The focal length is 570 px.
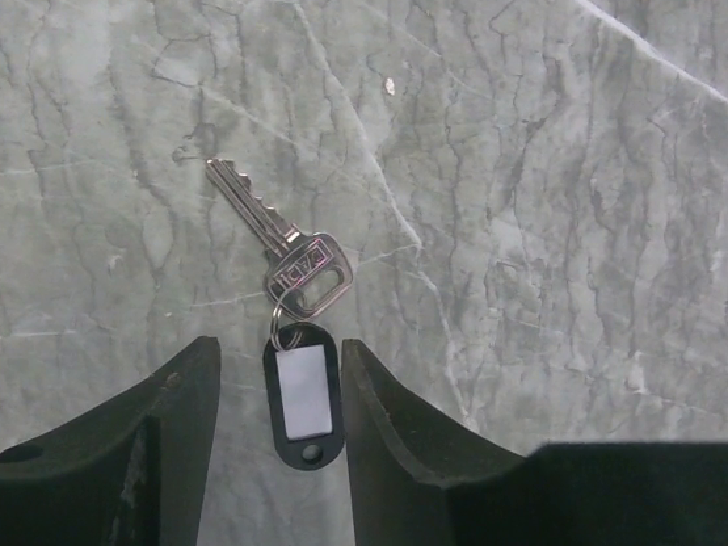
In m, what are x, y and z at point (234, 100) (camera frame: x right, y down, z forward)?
(-0.034, -0.045, 0.147)

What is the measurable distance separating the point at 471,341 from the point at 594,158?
69 mm

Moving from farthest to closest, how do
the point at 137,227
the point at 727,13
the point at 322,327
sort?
the point at 727,13 → the point at 322,327 → the point at 137,227

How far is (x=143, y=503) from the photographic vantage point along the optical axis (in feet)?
0.25

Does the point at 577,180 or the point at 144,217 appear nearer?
the point at 144,217

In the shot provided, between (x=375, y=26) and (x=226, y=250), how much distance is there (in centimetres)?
7.3

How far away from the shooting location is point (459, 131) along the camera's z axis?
0.17 meters

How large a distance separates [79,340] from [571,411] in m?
0.16

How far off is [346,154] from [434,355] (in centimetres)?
6.9

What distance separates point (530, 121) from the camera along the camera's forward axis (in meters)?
0.18

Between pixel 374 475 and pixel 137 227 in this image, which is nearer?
pixel 374 475

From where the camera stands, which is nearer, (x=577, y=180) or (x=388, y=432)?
(x=388, y=432)

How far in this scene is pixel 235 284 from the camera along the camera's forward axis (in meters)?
0.16

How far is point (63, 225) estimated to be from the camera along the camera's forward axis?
0.14 metres

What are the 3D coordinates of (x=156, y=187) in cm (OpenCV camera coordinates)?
(-5.5, -2.3, 14.6)

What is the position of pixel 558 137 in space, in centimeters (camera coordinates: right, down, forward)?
(5.8, -4.1, 18.1)

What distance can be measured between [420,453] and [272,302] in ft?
0.31

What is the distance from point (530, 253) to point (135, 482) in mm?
145

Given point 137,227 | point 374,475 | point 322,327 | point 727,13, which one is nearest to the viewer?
point 374,475

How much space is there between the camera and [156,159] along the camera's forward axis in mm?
144

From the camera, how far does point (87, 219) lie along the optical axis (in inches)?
5.57

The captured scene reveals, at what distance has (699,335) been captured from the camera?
0.714ft

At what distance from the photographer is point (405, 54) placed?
160 millimetres
